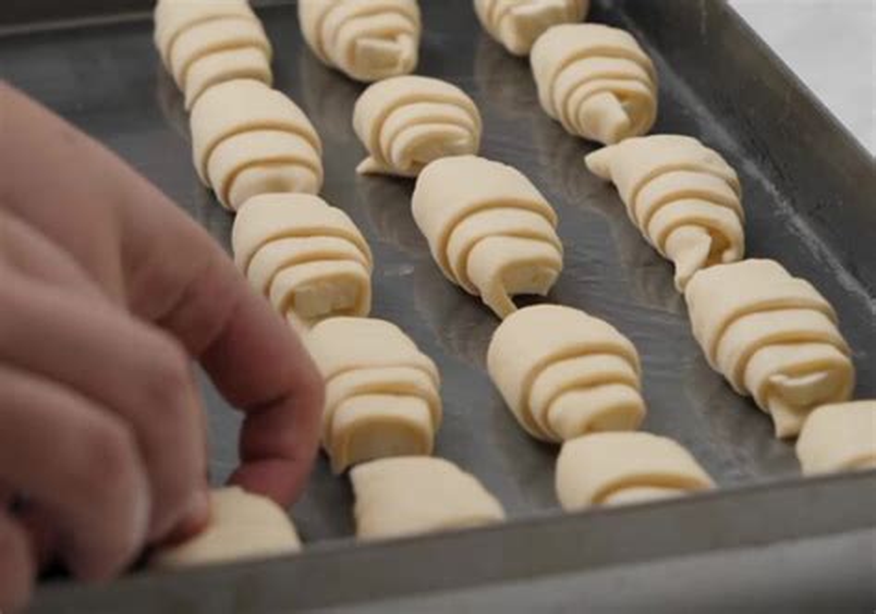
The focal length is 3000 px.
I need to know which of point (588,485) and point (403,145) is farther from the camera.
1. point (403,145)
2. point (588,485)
1
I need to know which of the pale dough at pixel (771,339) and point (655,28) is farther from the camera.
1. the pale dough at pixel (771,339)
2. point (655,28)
2
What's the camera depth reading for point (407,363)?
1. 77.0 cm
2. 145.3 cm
1
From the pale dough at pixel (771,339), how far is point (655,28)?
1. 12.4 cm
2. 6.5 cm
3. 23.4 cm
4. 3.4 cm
3
